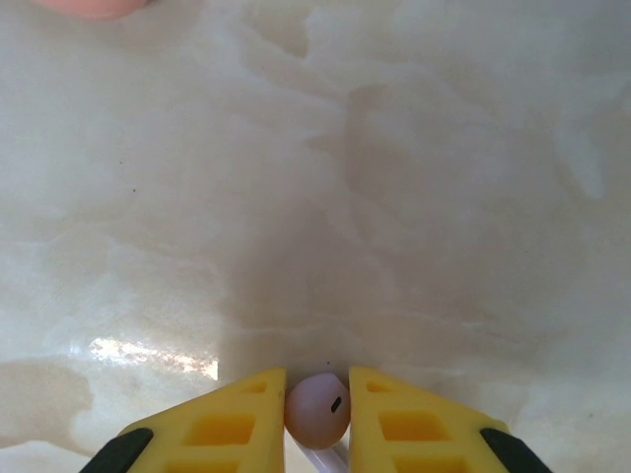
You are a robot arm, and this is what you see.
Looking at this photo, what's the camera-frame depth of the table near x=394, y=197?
Approx. 8.4 cm
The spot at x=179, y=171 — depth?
Approx. 8.3 cm
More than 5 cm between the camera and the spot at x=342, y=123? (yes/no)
Yes
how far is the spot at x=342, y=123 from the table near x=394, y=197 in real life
Approx. 1.9 cm
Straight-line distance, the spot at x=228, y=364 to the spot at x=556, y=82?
Approx. 9.5 cm
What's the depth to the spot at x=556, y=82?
Approx. 7.8 cm
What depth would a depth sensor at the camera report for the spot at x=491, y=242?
Approx. 8.6 cm
